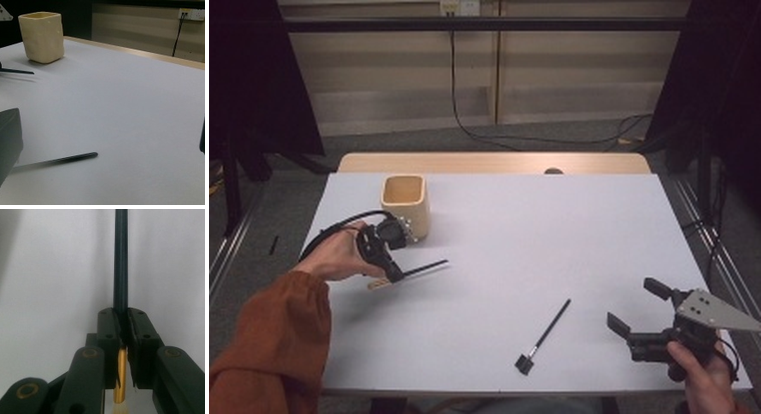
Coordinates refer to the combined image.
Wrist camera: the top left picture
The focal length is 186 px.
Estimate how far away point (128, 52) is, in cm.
57.4
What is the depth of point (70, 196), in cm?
18.4
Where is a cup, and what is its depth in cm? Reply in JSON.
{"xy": [41, 36], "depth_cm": 42.9}
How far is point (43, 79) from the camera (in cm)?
40.2
